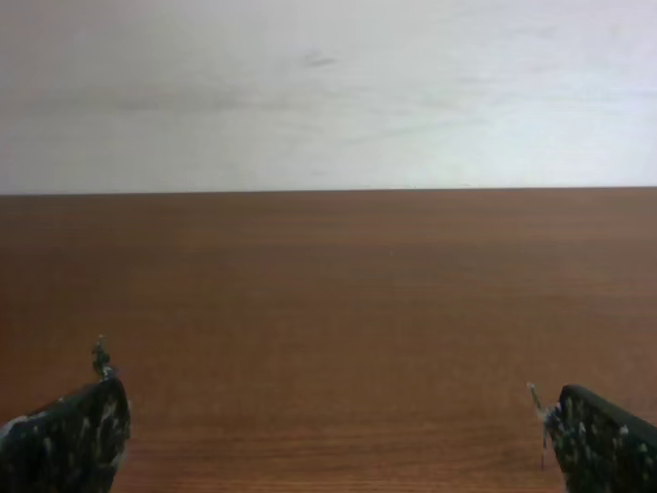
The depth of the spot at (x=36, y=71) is 57.3 cm.
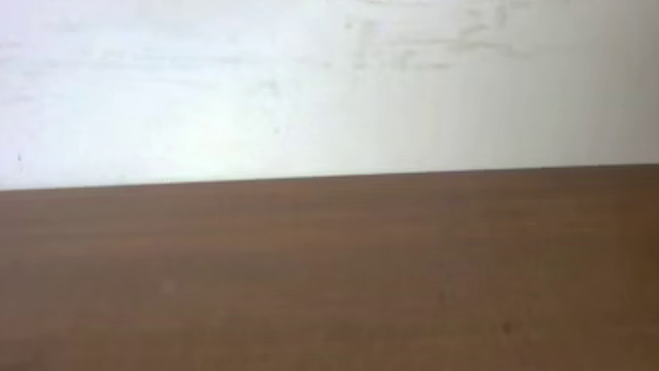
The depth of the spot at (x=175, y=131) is 63.3 cm.
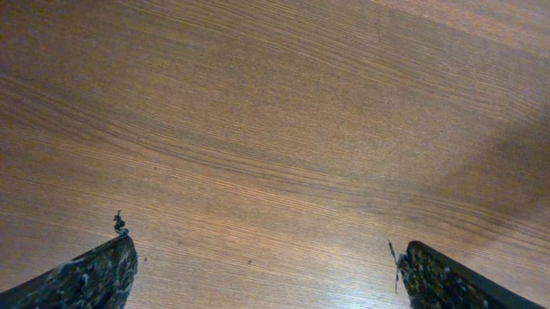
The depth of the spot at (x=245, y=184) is 34.2 cm.
